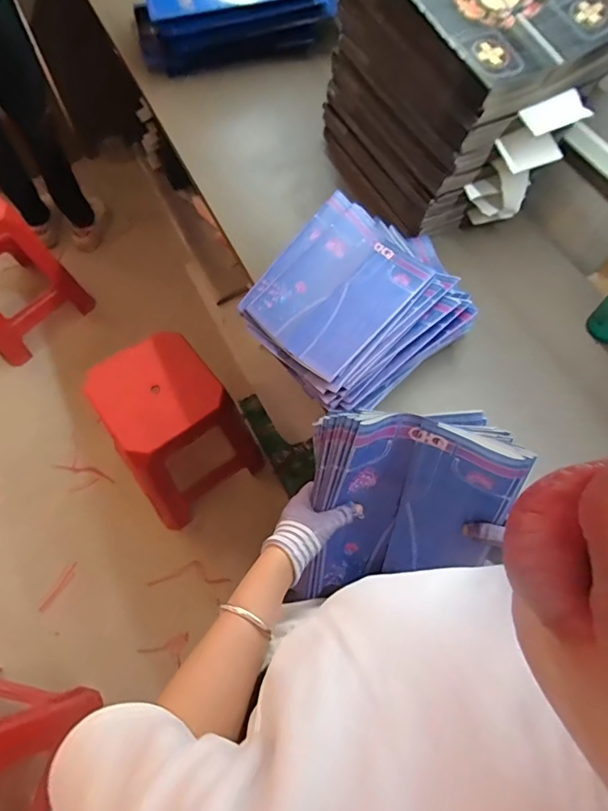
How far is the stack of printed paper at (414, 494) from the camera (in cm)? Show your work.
Edges: (312, 480), (527, 480)
True size ≈ 25.8 cm
Apparent size = 527 − 312 = 215 px
Focal length ≈ 470 px
Depth = focal length × true size ÷ apparent size = 470 × 25.8 ÷ 215 = 56.4 cm
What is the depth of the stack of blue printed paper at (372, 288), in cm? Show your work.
Edges: (290, 373), (431, 242)
True size ≈ 33.4 cm
Apparent size = √((431 − 290)² + (373 − 242)²) = 192 px
Depth = focal length × true size ÷ apparent size = 470 × 33.4 ÷ 192 = 81.8 cm
